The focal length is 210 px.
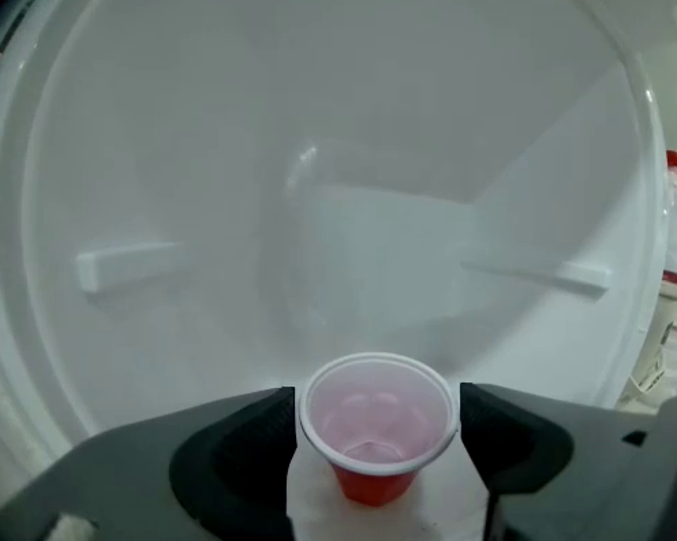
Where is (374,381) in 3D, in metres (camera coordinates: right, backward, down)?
(0.018, -0.101, 0.061)

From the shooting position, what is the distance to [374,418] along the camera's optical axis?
0.097 meters

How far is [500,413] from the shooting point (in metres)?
0.054

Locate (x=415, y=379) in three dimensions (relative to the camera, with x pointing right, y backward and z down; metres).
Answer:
(0.039, -0.094, 0.058)

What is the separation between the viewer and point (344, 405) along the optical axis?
0.100 meters

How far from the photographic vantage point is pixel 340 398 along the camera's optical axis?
0.100 m

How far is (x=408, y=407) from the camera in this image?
0.303 ft

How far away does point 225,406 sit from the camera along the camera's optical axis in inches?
2.78

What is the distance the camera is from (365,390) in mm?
102

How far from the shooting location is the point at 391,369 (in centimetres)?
10.0

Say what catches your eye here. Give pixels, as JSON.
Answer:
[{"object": "small red cup", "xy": [378, 433]}]
